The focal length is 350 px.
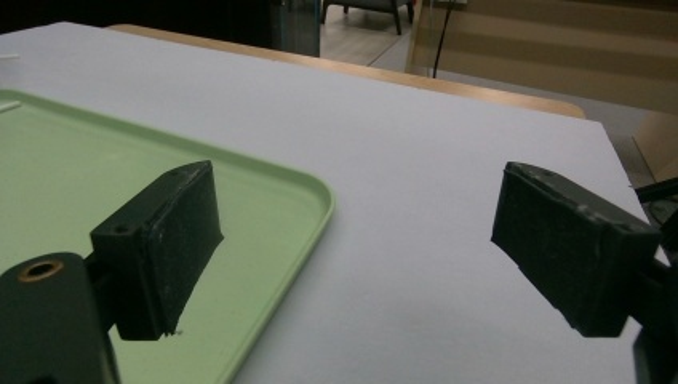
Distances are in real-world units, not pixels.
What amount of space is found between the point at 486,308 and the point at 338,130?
0.682 feet

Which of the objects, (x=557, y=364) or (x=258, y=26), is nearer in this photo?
(x=557, y=364)

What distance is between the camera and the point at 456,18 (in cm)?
134.8

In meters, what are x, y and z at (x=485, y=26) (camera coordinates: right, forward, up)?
(0.565, 1.330, 0.636)

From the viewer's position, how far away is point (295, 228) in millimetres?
226

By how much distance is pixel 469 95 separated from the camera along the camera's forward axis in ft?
1.555

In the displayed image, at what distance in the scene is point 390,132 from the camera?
0.335 m

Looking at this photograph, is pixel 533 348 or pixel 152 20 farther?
pixel 152 20

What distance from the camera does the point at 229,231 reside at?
0.724 feet

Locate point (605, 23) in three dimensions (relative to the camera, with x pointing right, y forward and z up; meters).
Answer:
(0.930, 1.203, 0.587)

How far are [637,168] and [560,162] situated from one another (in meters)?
1.823

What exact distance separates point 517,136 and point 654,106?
4.621 ft

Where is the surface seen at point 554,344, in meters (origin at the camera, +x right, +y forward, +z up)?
(0.107, 0.171, -0.076)

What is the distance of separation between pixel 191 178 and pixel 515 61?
155.8 centimetres

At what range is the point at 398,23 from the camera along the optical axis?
123.70 inches

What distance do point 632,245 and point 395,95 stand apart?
0.359 metres

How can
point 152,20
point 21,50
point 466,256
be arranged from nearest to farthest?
point 466,256
point 21,50
point 152,20

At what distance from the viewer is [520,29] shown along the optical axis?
4.249ft

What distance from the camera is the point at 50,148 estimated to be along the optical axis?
281mm

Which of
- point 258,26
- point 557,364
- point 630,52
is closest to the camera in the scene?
point 557,364

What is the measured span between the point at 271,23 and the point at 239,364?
167.6cm

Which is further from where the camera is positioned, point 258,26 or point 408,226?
point 258,26

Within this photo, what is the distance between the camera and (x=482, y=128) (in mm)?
348
